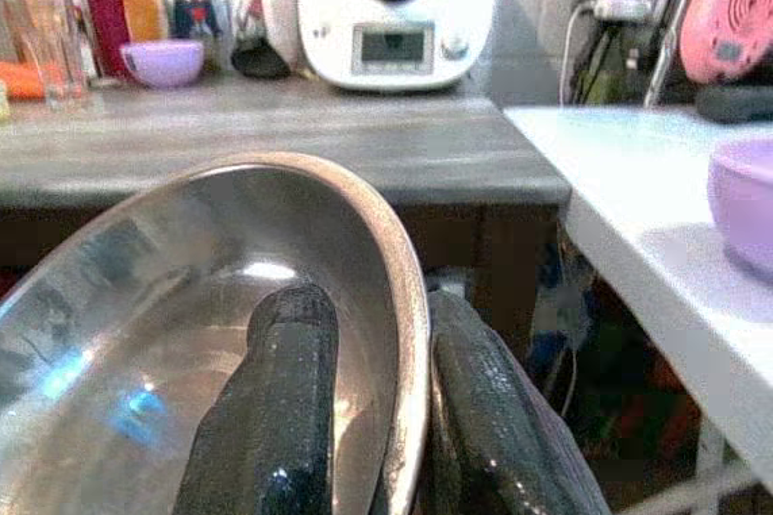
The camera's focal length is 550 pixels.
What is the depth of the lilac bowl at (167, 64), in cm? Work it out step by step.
Physical span ~ 12.0 cm
Endpoints: (126, 64), (202, 64)
Apparent span = 202 - 126 = 76 px
Distance = focal length * physical span / apparent span = 550 * 12.0 / 76 = 86.8 cm
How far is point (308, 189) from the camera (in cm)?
13.5
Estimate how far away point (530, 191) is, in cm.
46.3
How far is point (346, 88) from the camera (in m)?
0.860
